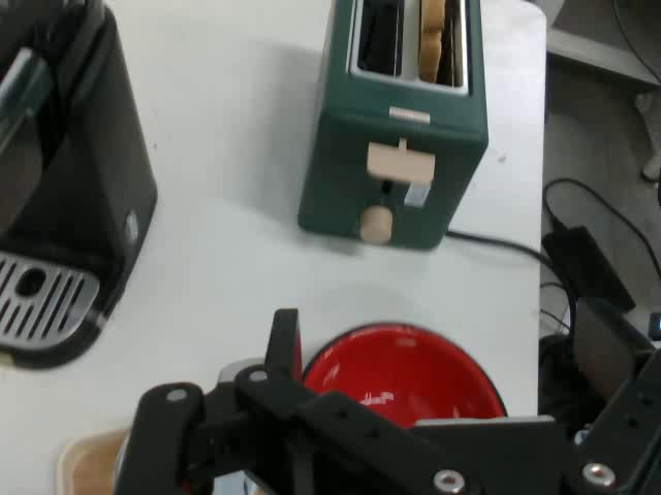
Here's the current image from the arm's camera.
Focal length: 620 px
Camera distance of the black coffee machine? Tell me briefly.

43.4 cm, roughly.

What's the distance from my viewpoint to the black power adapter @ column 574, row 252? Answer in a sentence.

The depth is 131.2 cm.

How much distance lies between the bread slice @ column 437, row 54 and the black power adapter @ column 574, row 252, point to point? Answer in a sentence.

The distance is about 95.2 cm.

